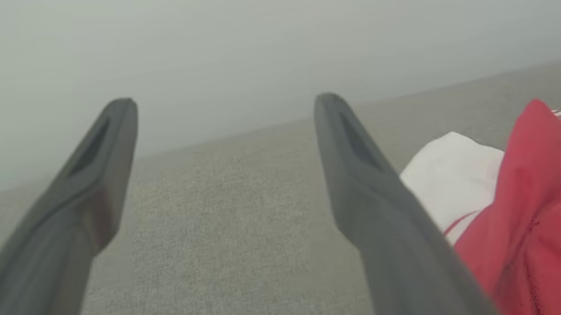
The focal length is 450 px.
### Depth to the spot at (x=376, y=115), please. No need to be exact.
48 centimetres.

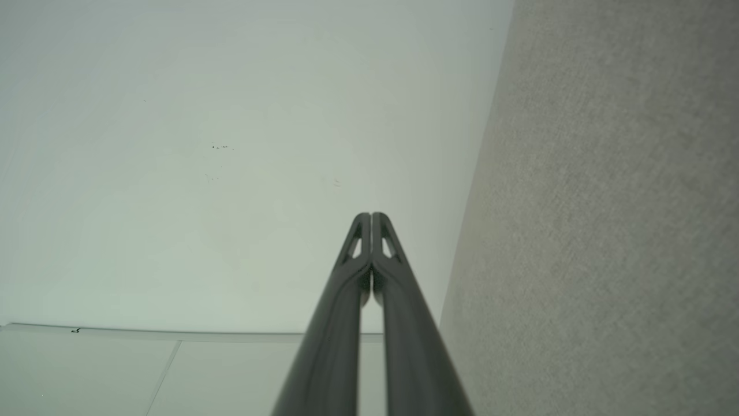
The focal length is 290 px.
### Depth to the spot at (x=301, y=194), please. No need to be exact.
60 centimetres.

